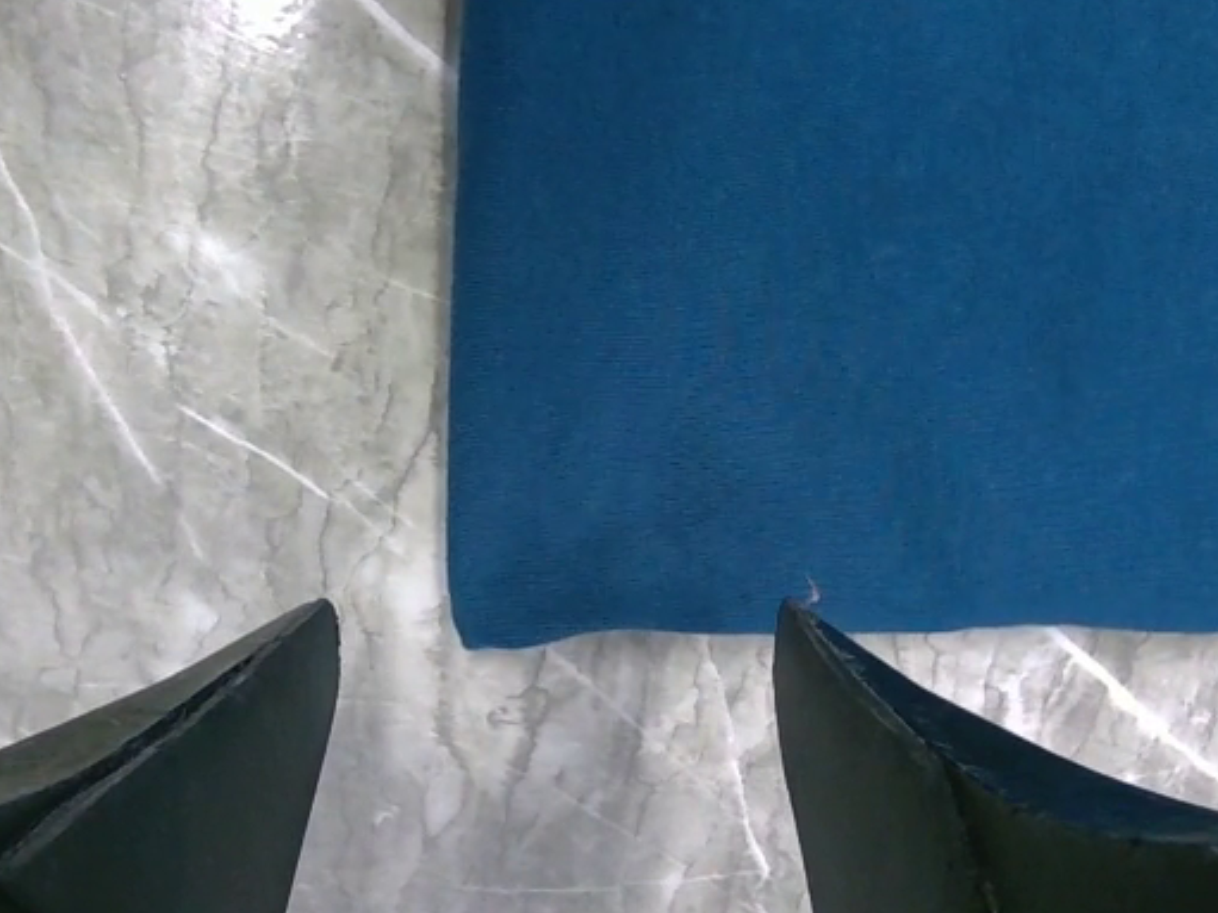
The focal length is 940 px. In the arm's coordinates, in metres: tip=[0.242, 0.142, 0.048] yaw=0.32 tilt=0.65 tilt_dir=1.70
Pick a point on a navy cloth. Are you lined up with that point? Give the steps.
Navy cloth: at (890, 272)
Spot straight below the gripper: (531, 561)
Gap right in the picture ≈ 0.071 m
Gap up in the picture ≈ 0.055 m
Picture right, in the arm's axes = (cos(yaw), sin(yaw)) = (cos(0.32), sin(0.32)) = (0.949, 0.315)
Picture up, in the arm's axes = (-sin(yaw), cos(yaw)) = (-0.315, 0.949)
Move = gap right * picture right + gap up * picture up = 0.071 * (0.949, 0.315) + 0.055 * (-0.315, 0.949) = (0.050, 0.075) m
New position = tip + move = (0.242, 0.142) + (0.050, 0.075) = (0.292, 0.217) m
Length of the move = sqrt(0.050^2 + 0.075^2) = 0.090 m
Lined up (within 0.02 m)? 0.090 >= 0.02, so no
